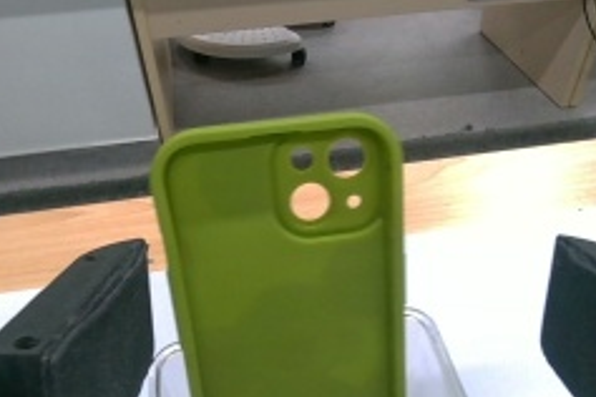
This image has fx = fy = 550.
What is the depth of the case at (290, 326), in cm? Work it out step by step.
Actual size ≈ 7.6 cm
Opposite edges: (180, 338), (403, 314)
Size in the image = sqrt((403 - 180)^2 + (338 - 314)^2) = 224 px
Distance = focal length * actual size / size in the image = 550 * 7.6 / 224 = 18.7 cm
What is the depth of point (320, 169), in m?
0.173
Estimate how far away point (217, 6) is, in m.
1.268
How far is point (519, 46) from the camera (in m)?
1.793
